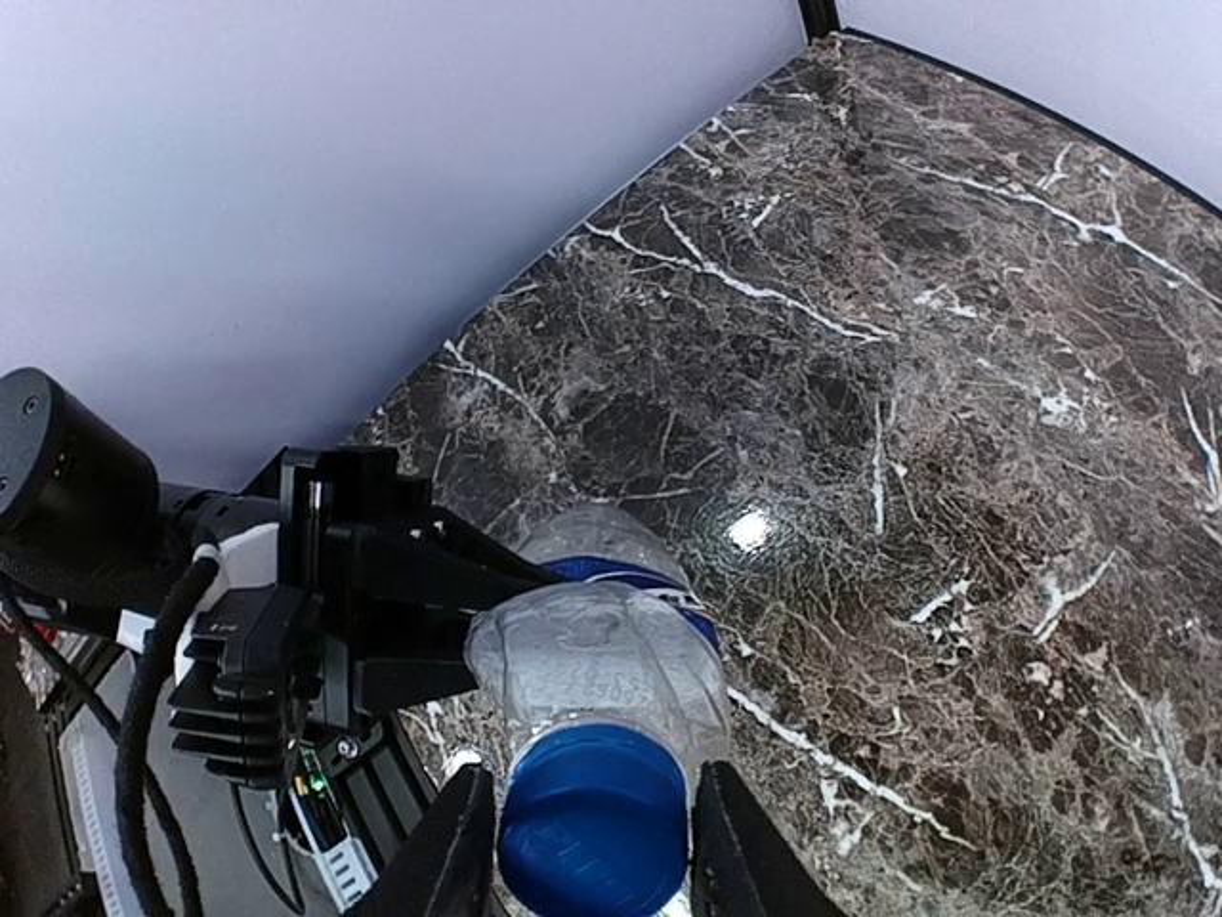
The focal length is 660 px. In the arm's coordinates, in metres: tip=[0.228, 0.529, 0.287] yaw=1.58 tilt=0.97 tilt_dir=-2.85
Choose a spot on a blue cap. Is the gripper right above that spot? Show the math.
Blue cap: pixel (596, 803)
Going straight down, the gripper lands at: (595, 792)
Error right in the image ≈ 0.003 m
Error up in the image ≈ -0.001 m
Image right, in the arm's axes = (cos(yaw), sin(yaw)) = (cos(1.58), sin(1.58)) = (-0.009, 1.000)
Image up, in the arm's axes = (-sin(yaw), cos(yaw)) = (-1.000, -0.009)
Move = error right × image right + error up × image up = 0.003 × (-0.009, 1.000) + (-0.001) × (-1.000, -0.009) = (0.001, 0.003) m
New position = tip + move = (0.228, 0.529) + (0.001, 0.003) = (0.229, 0.532) m
Distance to move = √(0.001² + 0.003²) = 0.003 m
Lined up (within 0.02 m)? 0.003 < 0.02, so yes
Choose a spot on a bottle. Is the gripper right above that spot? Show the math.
Bottle: pixel (600, 663)
Going straight down, the gripper lands at: (595, 792)
Error right in the image ≈ -0.011 m
Error up in the image ≈ 0.026 m
Image right, in the arm's axes = (cos(yaw), sin(yaw)) = (cos(1.58), sin(1.58)) = (-0.009, 1.000)
Image up, in the arm's axes = (-sin(yaw), cos(yaw)) = (-1.000, -0.009)
Move = error right × image right + error up × image up = -0.011 × (-0.009, 1.000) + 0.026 × (-1.000, -0.009) = (-0.026, -0.011) m
New position = tip + move = (0.228, 0.529) + (-0.026, -0.011) = (0.202, 0.518) m
Distance to move = √((-0.026)² + (-0.011)²) = 0.028 m
Lined up (within 0.02 m)? 0.028 ≥ 0.02, so no
